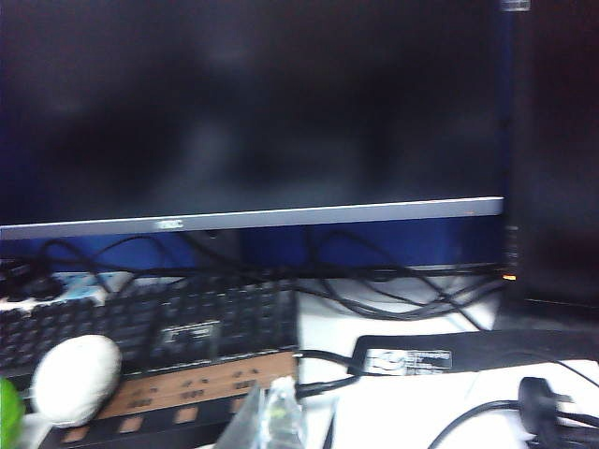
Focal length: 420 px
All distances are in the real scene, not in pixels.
- Euclidean distance the point at [12, 216] to the point at [11, 24]: 192 mm
- foreground pick, the point at [87, 166] vs the point at [328, 231]: The point at [87, 166]
- the point at [12, 216] minus the point at [327, 85] depth: 93 mm
- viewer distance to the point at [219, 167]: 400 mm
- true distance the point at [219, 167] to the point at [328, 231]: 212 mm
- depth at the point at [228, 286]: 480 mm
- measured depth of the point at [11, 24]: 381 mm
